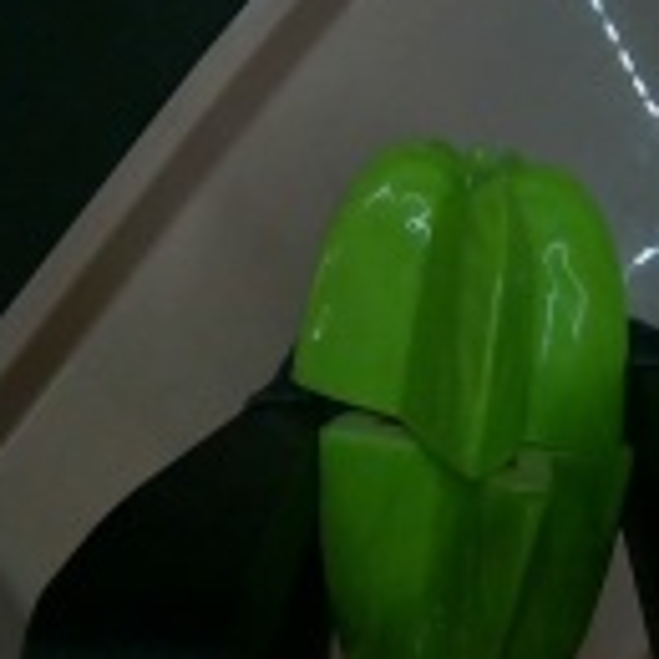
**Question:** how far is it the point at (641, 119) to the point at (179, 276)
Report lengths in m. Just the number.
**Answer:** 0.098

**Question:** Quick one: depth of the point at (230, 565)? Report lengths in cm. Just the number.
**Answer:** 8.2

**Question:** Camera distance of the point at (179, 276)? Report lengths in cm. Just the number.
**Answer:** 16.6

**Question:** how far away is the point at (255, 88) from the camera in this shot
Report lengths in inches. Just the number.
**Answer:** 6.3

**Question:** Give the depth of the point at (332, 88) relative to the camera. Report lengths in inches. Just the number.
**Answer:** 6.4

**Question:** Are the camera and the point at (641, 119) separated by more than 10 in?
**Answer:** no

